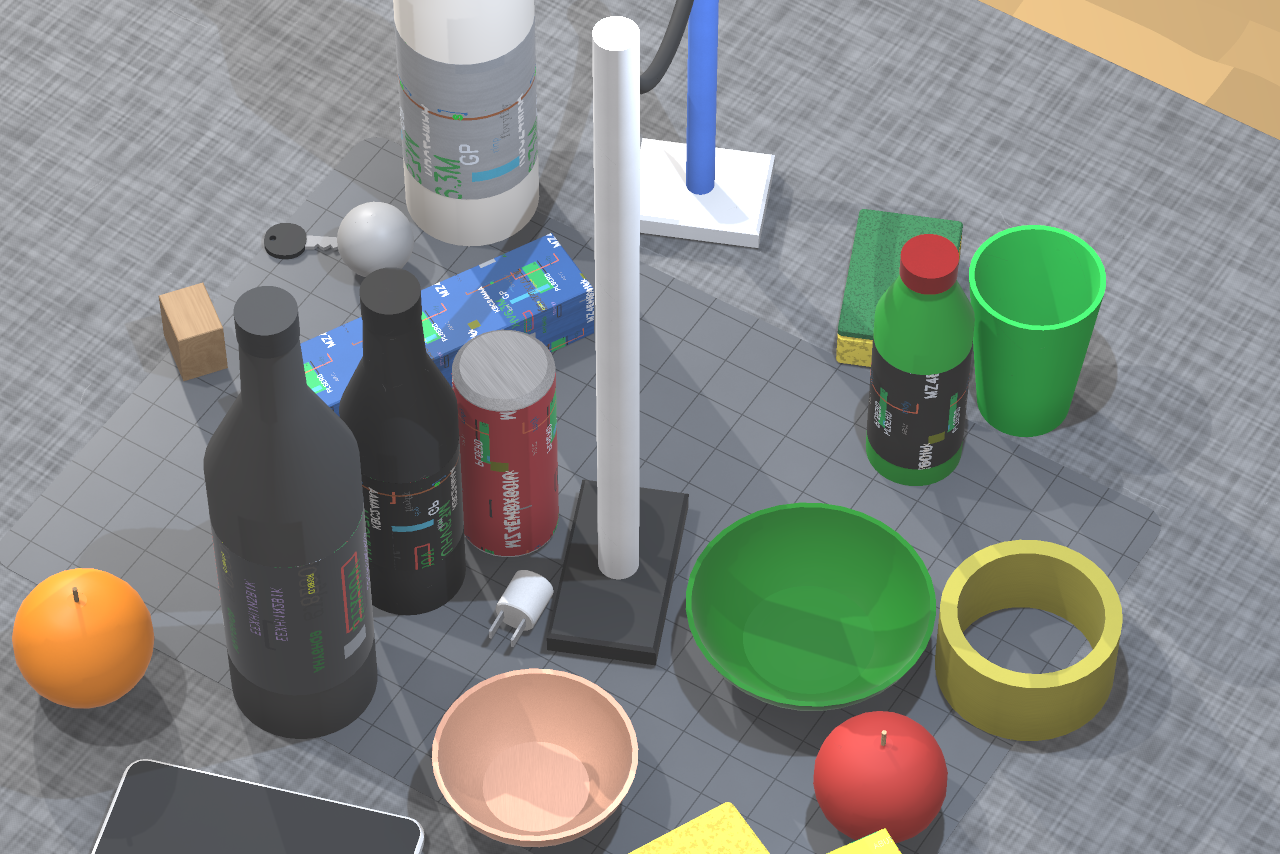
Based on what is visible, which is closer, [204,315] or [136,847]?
[136,847]

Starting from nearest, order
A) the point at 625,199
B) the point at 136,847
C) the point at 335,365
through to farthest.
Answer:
the point at 625,199, the point at 136,847, the point at 335,365

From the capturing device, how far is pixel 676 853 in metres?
2.142

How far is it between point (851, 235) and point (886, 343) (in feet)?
0.659

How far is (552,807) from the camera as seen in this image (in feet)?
7.180

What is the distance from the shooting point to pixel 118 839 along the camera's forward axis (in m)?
2.172

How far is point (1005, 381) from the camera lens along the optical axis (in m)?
2.300

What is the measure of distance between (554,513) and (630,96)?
37.2 centimetres

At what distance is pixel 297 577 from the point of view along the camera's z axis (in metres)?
2.108

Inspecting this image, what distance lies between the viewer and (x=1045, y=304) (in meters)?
2.332

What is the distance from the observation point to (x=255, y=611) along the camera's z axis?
2.136 meters

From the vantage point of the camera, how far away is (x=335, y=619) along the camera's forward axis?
2.148 meters

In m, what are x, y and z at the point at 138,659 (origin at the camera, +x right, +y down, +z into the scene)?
(-0.256, 0.119, 2.201)

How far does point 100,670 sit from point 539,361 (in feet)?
0.895

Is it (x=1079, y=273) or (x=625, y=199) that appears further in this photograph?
(x=1079, y=273)

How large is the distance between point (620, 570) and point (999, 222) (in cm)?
33.8

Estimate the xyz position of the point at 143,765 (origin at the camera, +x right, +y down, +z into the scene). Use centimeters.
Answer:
(-25.4, 17.3, 219.9)
